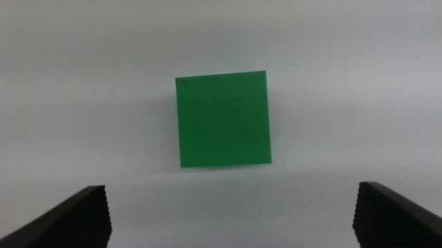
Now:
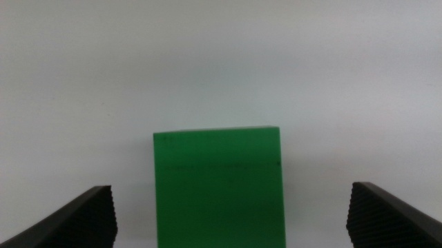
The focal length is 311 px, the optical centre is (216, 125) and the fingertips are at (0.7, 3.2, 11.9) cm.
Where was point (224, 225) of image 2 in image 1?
[225, 141]
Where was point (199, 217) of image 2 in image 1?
[209, 135]
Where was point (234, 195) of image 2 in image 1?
[232, 119]
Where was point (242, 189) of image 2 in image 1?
[237, 115]
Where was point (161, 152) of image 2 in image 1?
[181, 91]
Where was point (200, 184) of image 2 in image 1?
[209, 112]
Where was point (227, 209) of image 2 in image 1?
[228, 129]
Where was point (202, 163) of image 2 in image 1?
[210, 98]
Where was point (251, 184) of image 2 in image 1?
[244, 111]
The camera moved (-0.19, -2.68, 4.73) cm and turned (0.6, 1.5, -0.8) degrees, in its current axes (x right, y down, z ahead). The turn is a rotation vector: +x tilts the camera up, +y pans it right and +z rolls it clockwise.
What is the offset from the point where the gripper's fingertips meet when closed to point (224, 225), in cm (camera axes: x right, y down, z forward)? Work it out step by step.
Match in image 1: (225, 141)
Lens distortion: small
With the camera's turn undone = (225, 141) rotated by (-0.6, -1.5, 0.8) degrees = (217, 144)
Shift in y = 144 - 225 = -81 px
Pixels from centre = 144 - 125 = 19 px
Depth = (focal length · move down - pixels from centre · move ahead) / shift = (311 · (-2.68) - 19 · 4.73) / (-81) = (-833.48 - 89.87) / (-81) = -923.35 / (-81) = 11.4 cm
Right of the camera = (x - centre x) · depth / focal length = (224 - 216) · 11.4 / 311 = 0.3 cm
Down from the camera = (y - centre y) · depth / focal length = (225 - 125) · 11.4 / 311 = 3.7 cm
Offset = (right, down, depth) - fingertips = (0.3, 3.7, 11.4) - (0.7, 3.2, 11.9) = (-0.4, 0.5, -0.5) cm
Between the fingers? yes
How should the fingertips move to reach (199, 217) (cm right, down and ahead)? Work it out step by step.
Match in image 1: (209, 135)
Lens distortion: small
With the camera's turn undone = (209, 135) rotated by (-0.6, -1.5, 0.8) degrees = (201, 138)
Shift in y = 138 - 217 = -79 px
Pixels from centre = 138 - 125 = 13 px
Depth = (focal length · move down - pixels from centre · move ahead) / shift = (311 · (-2.68) - 13 · 4.73) / (-79) = (-833.48 - 61.49) / (-79) = -894.97 / (-79) = 11.3 cm
Right of the camera = (x - centre x) · depth / focal length = (199 - 216) · 11.3 / 311 = -0.6 cm
Down from the camera = (y - centre y) · depth / focal length = (217 - 125) · 11.3 / 311 = 3.3 cm
Offset = (right, down, depth) - fingertips = (-0.6, 3.3, 11.3) - (0.7, 3.2, 11.9) = (-1.3, 0.1, -0.6) cm
Between the fingers? yes
